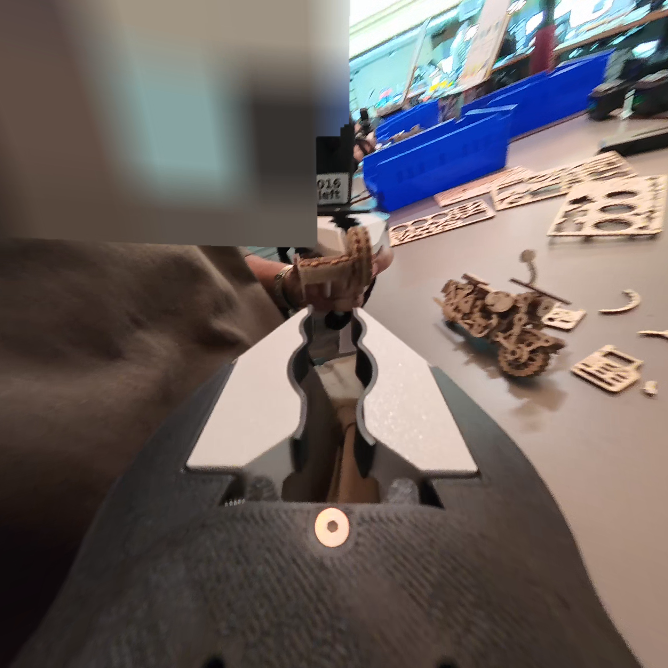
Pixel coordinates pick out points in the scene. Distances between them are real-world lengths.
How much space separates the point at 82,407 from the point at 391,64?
6457 mm

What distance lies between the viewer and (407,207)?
63.2 centimetres

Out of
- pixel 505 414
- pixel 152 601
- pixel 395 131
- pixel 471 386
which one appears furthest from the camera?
pixel 395 131

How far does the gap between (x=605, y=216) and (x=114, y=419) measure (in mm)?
498

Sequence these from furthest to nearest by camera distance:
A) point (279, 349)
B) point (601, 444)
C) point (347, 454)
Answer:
1. point (347, 454)
2. point (601, 444)
3. point (279, 349)

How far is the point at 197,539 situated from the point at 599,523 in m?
0.191

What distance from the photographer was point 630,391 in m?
0.182

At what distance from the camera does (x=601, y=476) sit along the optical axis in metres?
0.154

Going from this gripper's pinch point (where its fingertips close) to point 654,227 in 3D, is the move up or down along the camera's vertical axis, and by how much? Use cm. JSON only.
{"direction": "up", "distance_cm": 9.4}

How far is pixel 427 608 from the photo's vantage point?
0.041 meters

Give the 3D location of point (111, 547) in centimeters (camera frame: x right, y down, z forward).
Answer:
(-4.0, 3.8, 5.1)

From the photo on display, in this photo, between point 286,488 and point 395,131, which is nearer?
point 286,488

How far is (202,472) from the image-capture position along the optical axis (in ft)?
0.206

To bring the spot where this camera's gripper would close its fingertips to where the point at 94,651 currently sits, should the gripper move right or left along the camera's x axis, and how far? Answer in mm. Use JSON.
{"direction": "left", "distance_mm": 32}

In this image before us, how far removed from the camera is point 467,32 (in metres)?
3.993

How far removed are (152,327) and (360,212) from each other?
19.8 cm

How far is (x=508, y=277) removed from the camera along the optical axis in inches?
12.42

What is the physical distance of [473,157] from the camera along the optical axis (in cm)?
58.5

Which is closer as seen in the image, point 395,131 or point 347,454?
point 347,454

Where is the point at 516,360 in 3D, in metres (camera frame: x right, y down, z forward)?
(0.135, 0.020, 0.208)

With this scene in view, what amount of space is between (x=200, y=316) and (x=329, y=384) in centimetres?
20.8

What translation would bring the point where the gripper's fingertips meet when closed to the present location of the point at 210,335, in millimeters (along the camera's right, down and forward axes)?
(-102, 16, 79)

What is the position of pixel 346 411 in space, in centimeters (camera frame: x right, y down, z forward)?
(1.4, 9.0, 32.6)

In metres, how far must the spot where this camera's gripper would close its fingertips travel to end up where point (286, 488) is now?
0.139

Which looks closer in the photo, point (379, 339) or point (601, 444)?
point (379, 339)

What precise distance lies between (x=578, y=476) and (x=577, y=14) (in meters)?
6.056

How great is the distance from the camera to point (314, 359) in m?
0.422
